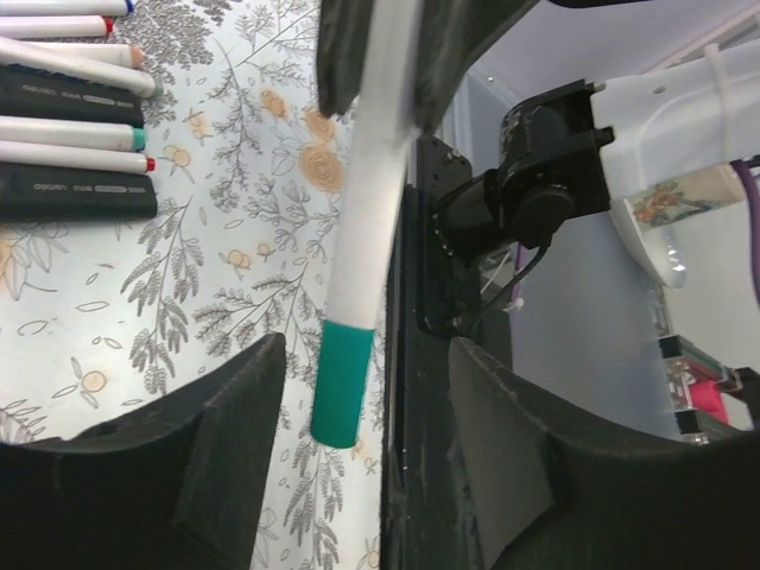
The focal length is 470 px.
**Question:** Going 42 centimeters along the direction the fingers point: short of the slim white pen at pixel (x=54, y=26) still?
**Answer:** No.

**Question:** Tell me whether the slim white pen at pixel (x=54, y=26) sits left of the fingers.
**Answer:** Yes.

